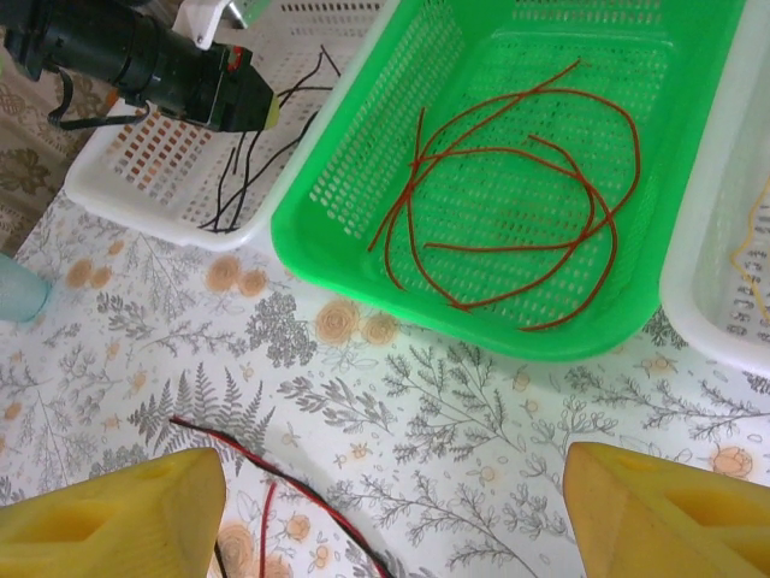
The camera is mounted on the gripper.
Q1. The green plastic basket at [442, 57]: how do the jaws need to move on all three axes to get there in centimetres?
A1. 5.4cm right, 8.3cm up and 43.5cm forward in the gripper frame.

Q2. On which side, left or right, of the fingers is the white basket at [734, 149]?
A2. Should be right.

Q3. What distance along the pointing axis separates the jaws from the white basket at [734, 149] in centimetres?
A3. The white basket at [734, 149] is 20.1cm ahead.

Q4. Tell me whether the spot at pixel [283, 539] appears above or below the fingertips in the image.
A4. In the image, the spot at pixel [283, 539] is below the fingertips.

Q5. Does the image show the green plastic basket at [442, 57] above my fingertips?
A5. Yes.

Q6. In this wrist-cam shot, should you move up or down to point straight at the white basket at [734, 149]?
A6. Up, in the camera frame.

